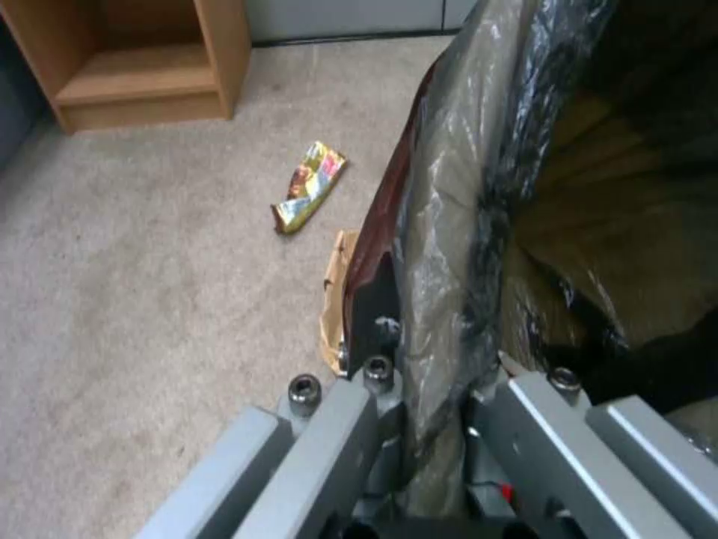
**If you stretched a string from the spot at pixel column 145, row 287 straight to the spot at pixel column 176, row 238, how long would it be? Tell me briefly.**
Roughly 3.5 inches in a straight line.

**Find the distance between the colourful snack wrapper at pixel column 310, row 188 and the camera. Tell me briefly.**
I'd say 26.8 inches.

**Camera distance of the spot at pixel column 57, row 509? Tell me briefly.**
About 16.5 inches.

